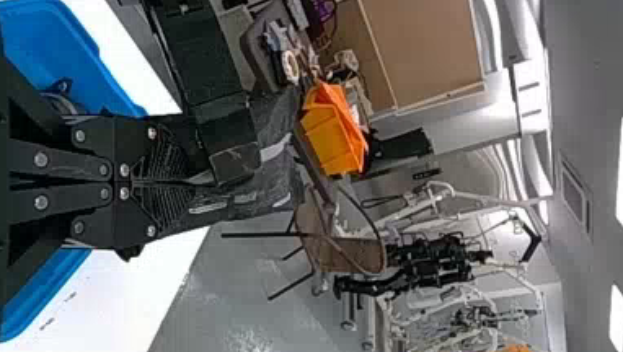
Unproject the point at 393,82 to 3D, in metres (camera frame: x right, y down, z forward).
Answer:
(0.789, -0.901, 3.419)

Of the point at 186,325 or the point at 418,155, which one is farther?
the point at 418,155

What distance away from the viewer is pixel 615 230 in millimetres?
3834

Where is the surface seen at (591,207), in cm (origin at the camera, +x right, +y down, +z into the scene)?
(326.8, 37.3, 415.5)

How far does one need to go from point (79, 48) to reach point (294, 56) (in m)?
1.077

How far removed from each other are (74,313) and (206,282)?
144.2cm

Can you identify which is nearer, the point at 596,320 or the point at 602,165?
the point at 602,165

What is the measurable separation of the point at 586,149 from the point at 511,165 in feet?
3.025

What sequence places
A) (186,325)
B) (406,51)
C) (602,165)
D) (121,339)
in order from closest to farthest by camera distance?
(121,339)
(186,325)
(406,51)
(602,165)

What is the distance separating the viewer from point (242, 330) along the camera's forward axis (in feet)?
6.352

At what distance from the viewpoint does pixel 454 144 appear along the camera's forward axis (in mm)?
4834

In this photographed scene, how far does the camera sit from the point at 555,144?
4444 millimetres

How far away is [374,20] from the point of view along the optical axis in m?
3.147

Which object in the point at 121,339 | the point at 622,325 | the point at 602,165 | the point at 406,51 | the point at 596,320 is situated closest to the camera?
the point at 121,339

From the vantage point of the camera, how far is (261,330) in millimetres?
2092

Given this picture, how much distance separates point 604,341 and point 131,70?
22.536 feet

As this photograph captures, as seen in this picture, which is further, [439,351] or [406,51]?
[439,351]

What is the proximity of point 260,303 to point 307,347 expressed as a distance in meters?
0.665

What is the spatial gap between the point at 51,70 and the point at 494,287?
6356 mm

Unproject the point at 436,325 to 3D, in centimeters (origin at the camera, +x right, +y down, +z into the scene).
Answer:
(163.6, 196.3, 463.6)

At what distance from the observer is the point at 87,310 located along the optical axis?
0.429 m

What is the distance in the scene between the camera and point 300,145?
4.424 ft

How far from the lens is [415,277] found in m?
3.034
